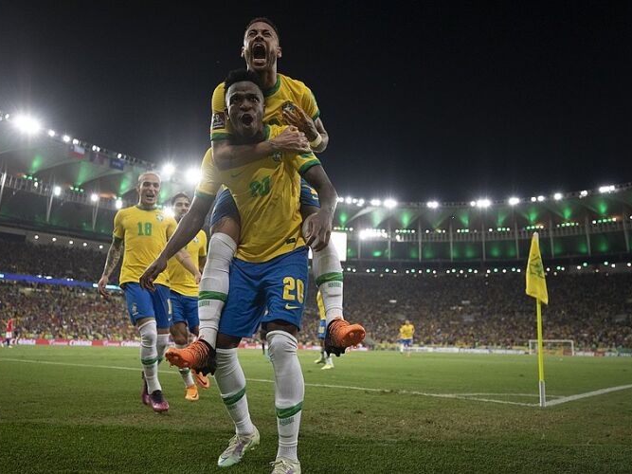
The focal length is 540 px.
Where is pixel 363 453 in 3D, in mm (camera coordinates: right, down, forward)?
(333, 1531, 3833)

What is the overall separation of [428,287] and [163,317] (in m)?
58.0

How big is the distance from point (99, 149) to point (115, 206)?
327 inches

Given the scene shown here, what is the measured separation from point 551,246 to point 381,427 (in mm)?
60173

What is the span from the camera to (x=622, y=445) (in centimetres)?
455

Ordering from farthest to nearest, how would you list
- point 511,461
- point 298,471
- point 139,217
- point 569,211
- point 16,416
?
1. point 569,211
2. point 139,217
3. point 16,416
4. point 511,461
5. point 298,471

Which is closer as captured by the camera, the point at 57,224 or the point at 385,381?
the point at 385,381

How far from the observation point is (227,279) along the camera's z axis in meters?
3.59

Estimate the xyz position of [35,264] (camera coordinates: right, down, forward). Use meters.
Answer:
(-23.30, 2.24, 43.54)

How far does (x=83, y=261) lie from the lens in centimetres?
4822

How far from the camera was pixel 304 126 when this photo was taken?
3693 mm

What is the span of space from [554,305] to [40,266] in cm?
4690

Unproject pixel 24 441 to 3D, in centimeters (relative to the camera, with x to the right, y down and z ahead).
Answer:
(-210, 147, 376)

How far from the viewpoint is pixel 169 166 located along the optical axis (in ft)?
151

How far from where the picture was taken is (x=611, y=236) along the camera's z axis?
57902mm

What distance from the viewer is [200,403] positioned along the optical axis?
21.7ft

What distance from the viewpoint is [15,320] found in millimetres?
32705

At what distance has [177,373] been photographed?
11.4 metres

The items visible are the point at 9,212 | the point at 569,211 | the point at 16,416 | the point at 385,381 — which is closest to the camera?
the point at 16,416

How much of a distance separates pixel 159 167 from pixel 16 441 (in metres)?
46.4

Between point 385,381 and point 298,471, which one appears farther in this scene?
point 385,381

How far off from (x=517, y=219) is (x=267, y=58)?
6199cm

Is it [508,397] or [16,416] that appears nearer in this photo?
[16,416]
